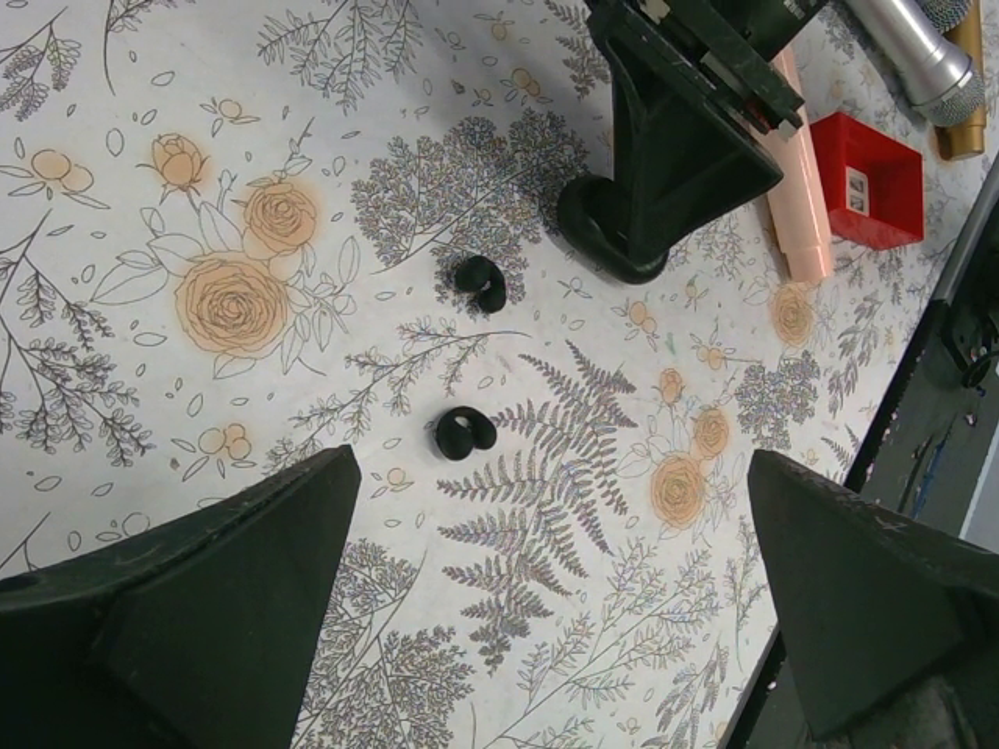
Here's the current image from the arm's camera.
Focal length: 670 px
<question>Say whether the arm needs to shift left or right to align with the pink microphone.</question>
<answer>Right</answer>
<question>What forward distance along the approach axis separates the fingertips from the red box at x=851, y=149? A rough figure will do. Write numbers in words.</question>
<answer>Three hundred forty-one millimetres</answer>
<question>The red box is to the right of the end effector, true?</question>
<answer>Yes</answer>
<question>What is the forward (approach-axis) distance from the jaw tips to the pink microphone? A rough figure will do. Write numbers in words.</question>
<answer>Two hundred sixty-three millimetres</answer>
